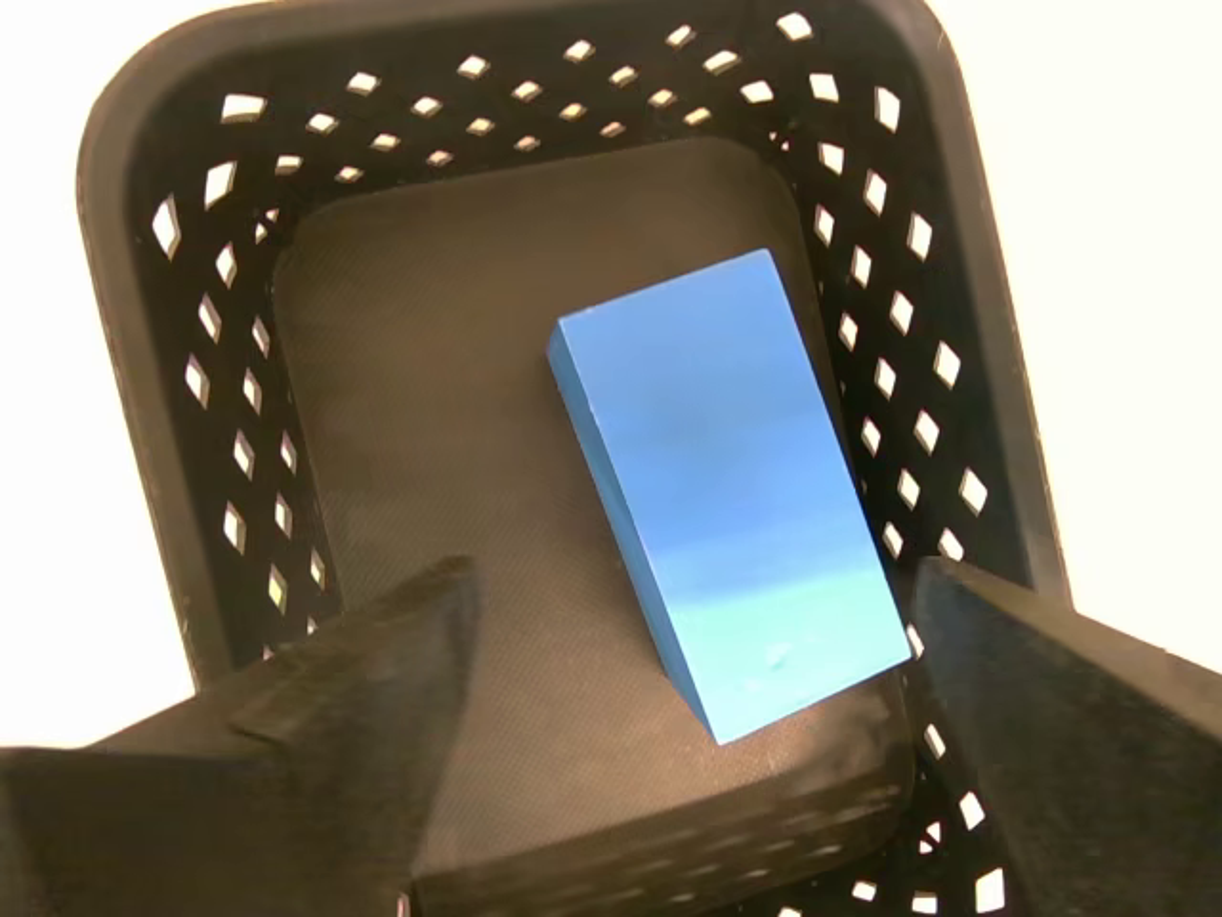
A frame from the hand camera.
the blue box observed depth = 0.130 metres.
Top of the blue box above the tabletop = 0.044 metres.
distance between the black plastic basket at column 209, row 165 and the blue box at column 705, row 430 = 0.094 metres.
